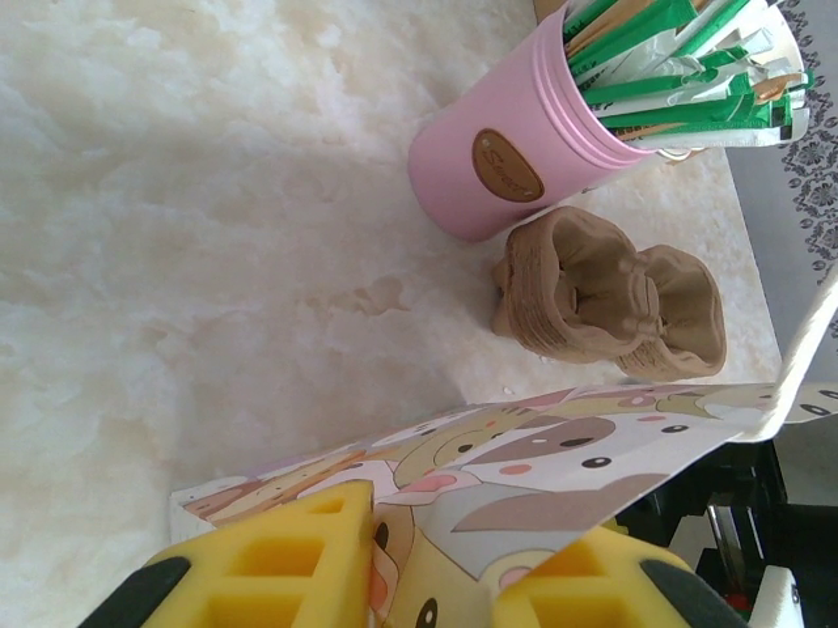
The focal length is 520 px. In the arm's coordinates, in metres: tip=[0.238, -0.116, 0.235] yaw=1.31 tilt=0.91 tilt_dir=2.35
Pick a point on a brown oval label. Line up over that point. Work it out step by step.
Brown oval label: pixel (502, 169)
Going straight down, the gripper lands at: (185, 481)
Error right in the image ≈ 0.151 m
Error up in the image ≈ 0.195 m
Image right, in the arm's axes = (cos(yaw), sin(yaw)) = (cos(1.31), sin(1.31)) = (0.258, 0.966)
Image up, in the arm's axes = (-sin(yaw), cos(yaw)) = (-0.966, 0.258)
Move = error right * image right + error up * image up = 0.151 * (0.258, 0.966) + 0.195 * (-0.966, 0.258) = (-0.149, 0.196) m
Target = tip + move = (0.238, -0.116) + (-0.149, 0.196) = (0.089, 0.080) m
Length of the move = sqrt((-0.149)^2 + 0.196^2) = 0.246 m
Lined up already (within 0.02 m)? 0.246 >= 0.02, so no
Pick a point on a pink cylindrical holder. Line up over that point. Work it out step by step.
Pink cylindrical holder: pixel (519, 144)
Going straight down, the gripper lands at: (185, 481)
Error right in the image ≈ 0.146 m
Error up in the image ≈ 0.199 m
Image right, in the arm's axes = (cos(yaw), sin(yaw)) = (cos(1.31), sin(1.31)) = (0.258, 0.966)
Image up, in the arm's axes = (-sin(yaw), cos(yaw)) = (-0.966, 0.258)
Move = error right * image right + error up * image up = 0.146 * (0.258, 0.966) + 0.199 * (-0.966, 0.258) = (-0.155, 0.192) m
Target = tip + move = (0.238, -0.116) + (-0.155, 0.192) = (0.083, 0.076) m
Length of the move = sqrt((-0.155)^2 + 0.192^2) = 0.247 m
Lined up already (within 0.02 m)? 0.247 >= 0.02, so no
